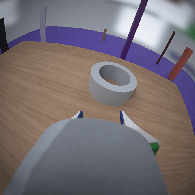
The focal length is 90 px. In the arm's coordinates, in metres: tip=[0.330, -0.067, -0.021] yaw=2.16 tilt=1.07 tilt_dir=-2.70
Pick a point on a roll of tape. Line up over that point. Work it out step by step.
Roll of tape: at (108, 90)
Going straight down, the gripper lands at: (94, 129)
Error right in the image ≈ 0.014 m
Error up in the image ≈ 0.062 m
Image right, in the arm's axes = (cos(yaw), sin(yaw)) = (cos(2.16), sin(2.16)) = (-0.556, 0.831)
Image up, in the arm's axes = (-sin(yaw), cos(yaw)) = (-0.831, -0.556)
Move = error right × image right + error up × image up = 0.014 × (-0.556, 0.831) + 0.062 × (-0.831, -0.556) = (-0.059, -0.023) m
Target = tip + move = (0.330, -0.067) + (-0.059, -0.023) = (0.271, -0.090) m
Distance to move = √((-0.059)² + (-0.023)²) = 0.063 m
Lined up before the move (within 0.02 m)? 0.063 ≥ 0.02, so no
